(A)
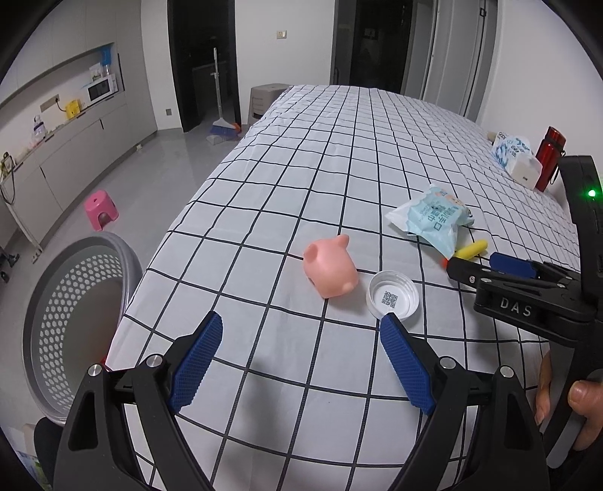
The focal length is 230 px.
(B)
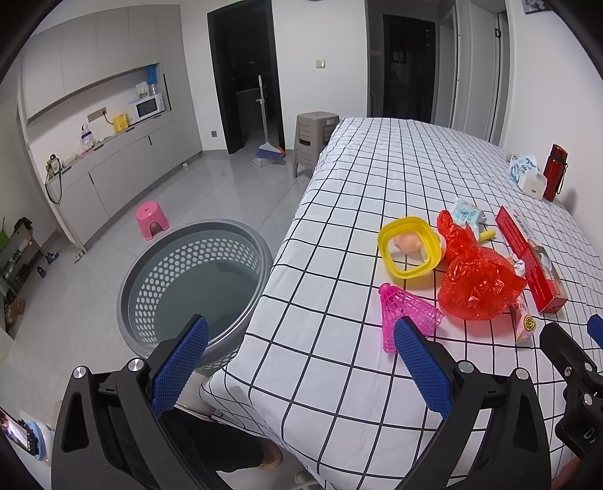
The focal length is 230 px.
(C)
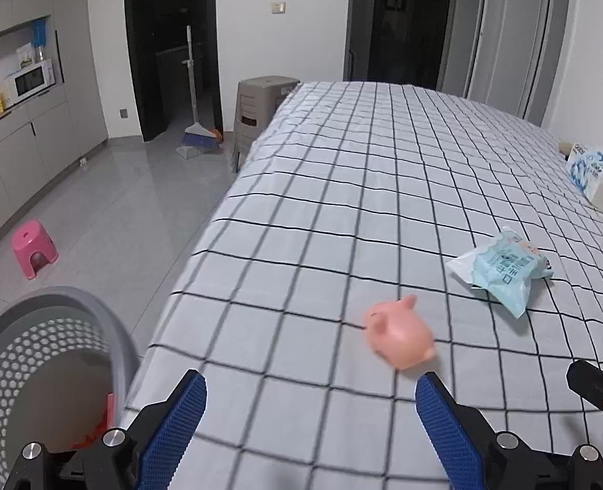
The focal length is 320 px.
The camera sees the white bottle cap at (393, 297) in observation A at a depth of 16.4 centimetres.
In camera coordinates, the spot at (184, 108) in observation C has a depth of 303.9 centimetres.
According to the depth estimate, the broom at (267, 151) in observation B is 220.6 centimetres from the camera.
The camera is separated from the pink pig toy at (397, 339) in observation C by 16.7 centimetres.
